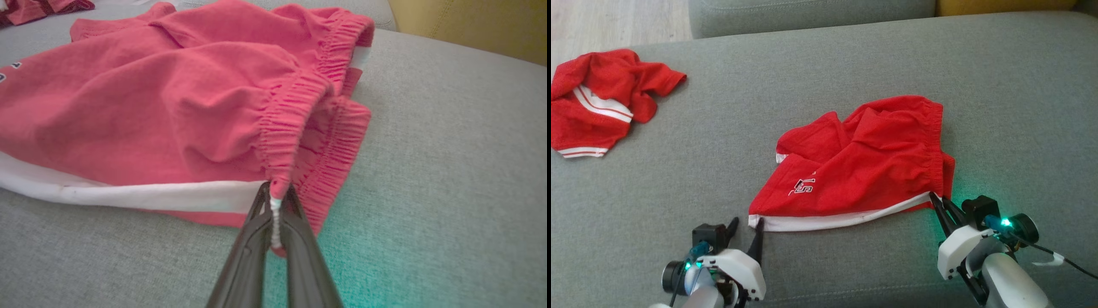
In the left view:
### how far away is the spot at (50, 83) from the waistband at (295, 124)
I need it in centimetres. Return JSON.
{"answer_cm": 16.3}

### closer one? the spot at (373, 188) / the spot at (216, 138)
Return JSON.
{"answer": "spot at (216, 138)"}

### What's the distance from my viewpoint to the waistband at (295, 124)? I need it in centimetres. Return JSON.
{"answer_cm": 9.1}

### Which of the spot at (502, 184) or the spot at (430, 100) is the shorter distance from the camera? Return JSON.
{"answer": "spot at (502, 184)"}

### Is distance camera to the spot at (431, 118) smaller than 30 cm? Return JSON.
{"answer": true}

### need distance the spot at (502, 184) to the spot at (431, 118)
I need it in centimetres. Return JSON.
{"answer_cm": 6.5}

### Estimate how far from the lens the spot at (264, 46) is. I need it in centimetres. Return JSON.
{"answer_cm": 11.1}

### Measure how far the spot at (430, 100) and the spot at (373, 188) are from each other. I need it in centimetres. Return JSON.
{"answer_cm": 11.5}

